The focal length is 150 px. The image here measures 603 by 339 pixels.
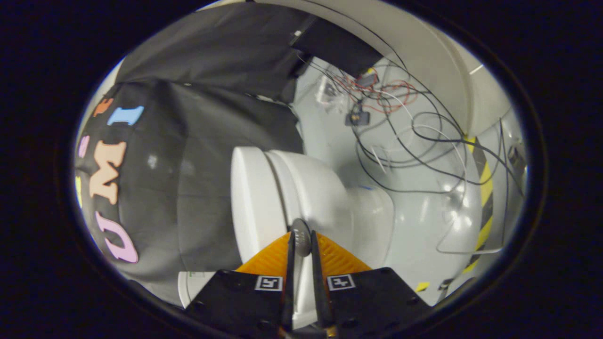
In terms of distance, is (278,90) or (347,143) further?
(278,90)

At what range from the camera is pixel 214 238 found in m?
0.552

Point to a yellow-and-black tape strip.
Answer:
(485,189)

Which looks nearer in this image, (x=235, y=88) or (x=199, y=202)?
(x=199, y=202)

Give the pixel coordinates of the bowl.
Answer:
(321, 189)

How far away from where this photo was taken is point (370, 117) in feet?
1.454

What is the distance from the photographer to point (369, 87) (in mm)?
410

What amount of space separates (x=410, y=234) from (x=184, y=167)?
91.3cm

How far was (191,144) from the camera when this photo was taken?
61.1 centimetres

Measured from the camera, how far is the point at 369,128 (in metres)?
0.452

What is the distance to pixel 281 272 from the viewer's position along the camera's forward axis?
0.080m

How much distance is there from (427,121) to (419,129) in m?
0.037

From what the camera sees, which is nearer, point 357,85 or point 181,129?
point 357,85

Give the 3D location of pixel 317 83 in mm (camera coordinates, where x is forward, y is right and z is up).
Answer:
(706, 72, 587)

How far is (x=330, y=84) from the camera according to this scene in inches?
23.36

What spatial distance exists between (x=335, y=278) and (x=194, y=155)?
2.625 feet

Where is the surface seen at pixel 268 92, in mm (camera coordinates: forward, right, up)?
(896, -247, 661)

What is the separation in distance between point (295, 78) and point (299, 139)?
54.0cm

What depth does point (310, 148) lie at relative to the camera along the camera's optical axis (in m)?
0.756
